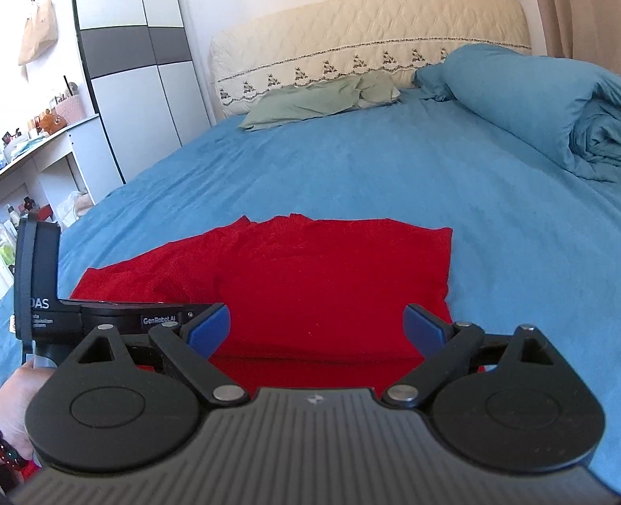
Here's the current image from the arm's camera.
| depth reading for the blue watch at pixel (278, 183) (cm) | Not in view |
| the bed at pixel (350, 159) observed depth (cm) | 55 |
